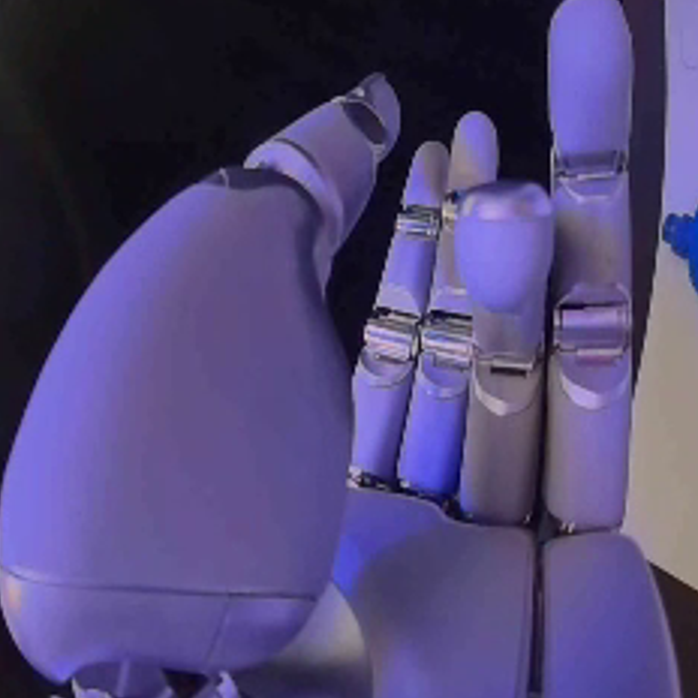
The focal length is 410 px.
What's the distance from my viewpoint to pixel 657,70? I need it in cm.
About 26.6 cm.
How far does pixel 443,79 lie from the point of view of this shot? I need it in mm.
About 591 mm.
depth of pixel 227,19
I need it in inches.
About 25.4 in.
